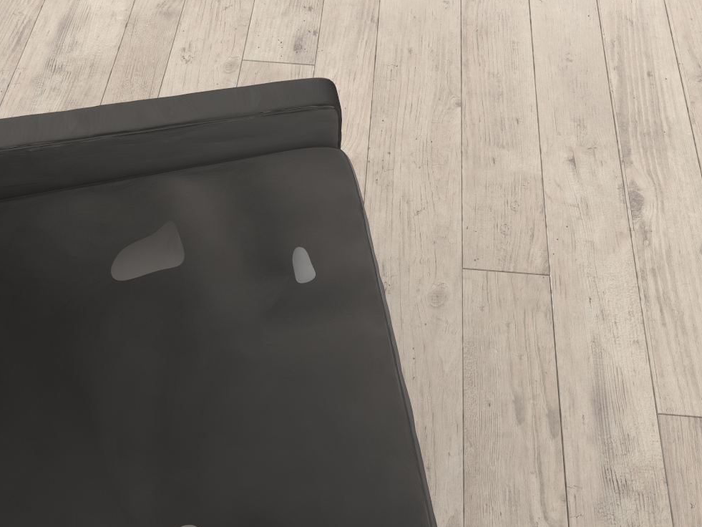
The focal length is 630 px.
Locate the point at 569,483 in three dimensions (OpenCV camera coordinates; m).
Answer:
(0.47, 0.47, 1.39)

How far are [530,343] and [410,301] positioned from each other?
30 centimetres

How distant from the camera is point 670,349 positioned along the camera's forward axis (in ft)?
4.95

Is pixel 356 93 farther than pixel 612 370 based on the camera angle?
Yes

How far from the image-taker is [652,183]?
66.5 inches

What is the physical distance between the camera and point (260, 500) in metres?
0.87

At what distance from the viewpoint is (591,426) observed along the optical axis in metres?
1.44

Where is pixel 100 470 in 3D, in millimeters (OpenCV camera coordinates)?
(-343, 281, 894)

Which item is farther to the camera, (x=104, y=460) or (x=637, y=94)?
(x=637, y=94)

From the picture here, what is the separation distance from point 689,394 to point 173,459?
1164 millimetres

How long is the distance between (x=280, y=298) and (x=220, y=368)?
135 mm

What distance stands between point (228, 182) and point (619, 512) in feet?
3.45

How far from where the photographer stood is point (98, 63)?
5.97 feet

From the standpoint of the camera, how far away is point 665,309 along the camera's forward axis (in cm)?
155

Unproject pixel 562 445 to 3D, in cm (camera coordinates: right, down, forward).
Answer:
(46, 40, 142)

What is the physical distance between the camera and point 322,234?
103cm

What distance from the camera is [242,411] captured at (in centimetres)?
92

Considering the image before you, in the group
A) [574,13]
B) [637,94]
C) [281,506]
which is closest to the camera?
[281,506]

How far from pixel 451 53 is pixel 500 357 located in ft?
3.03

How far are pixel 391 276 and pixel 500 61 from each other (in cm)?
77

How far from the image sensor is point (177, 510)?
87cm

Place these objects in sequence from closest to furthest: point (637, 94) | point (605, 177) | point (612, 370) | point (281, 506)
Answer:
point (281, 506), point (612, 370), point (605, 177), point (637, 94)

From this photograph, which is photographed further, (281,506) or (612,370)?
(612,370)
